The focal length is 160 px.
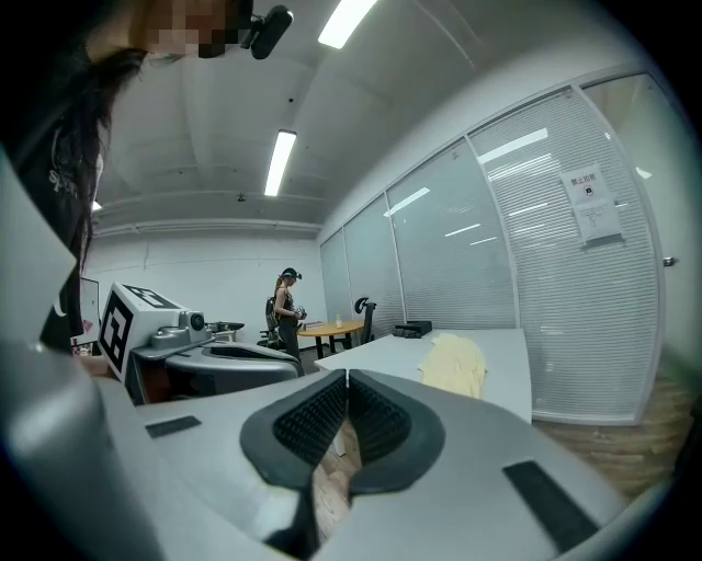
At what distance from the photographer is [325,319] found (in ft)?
11.511

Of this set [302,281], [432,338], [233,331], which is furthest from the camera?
[302,281]

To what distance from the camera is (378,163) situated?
74.98 inches

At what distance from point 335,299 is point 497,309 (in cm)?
258.7

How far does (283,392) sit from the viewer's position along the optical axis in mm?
72

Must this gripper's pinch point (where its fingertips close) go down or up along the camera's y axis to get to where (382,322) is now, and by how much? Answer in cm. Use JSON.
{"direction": "down", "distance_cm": 43.1}

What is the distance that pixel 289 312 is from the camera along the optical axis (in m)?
1.977

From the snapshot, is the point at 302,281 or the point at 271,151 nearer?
the point at 271,151

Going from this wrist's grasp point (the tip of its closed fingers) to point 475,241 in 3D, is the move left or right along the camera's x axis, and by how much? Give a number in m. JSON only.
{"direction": "right", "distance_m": 0.984}

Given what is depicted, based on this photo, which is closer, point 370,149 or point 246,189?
point 370,149

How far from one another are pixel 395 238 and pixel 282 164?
1646 millimetres

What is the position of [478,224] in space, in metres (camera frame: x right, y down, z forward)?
(0.993, -0.478, 1.062)

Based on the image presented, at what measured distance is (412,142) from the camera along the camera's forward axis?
56.71 inches

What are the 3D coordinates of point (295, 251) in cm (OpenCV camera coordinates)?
(-120.4, -73.9, 346.5)

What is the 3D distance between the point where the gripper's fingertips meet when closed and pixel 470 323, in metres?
1.477

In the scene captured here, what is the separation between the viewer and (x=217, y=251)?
2.698m

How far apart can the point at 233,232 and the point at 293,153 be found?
6.309 ft

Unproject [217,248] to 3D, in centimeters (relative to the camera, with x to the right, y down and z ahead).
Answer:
(-261.2, -73.2, 270.5)

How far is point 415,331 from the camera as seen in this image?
118.2 centimetres

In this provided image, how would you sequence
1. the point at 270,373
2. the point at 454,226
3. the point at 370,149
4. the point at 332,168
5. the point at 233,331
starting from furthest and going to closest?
the point at 332,168 → the point at 233,331 → the point at 370,149 → the point at 454,226 → the point at 270,373

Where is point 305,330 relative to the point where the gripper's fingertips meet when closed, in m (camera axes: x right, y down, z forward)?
(-0.579, 0.526, 1.948)

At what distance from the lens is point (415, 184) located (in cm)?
151.8

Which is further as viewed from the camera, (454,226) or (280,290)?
(280,290)

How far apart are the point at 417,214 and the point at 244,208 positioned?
10.816 ft

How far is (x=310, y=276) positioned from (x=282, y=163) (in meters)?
2.269

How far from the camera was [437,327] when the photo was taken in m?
1.446

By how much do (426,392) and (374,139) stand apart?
2.819 meters
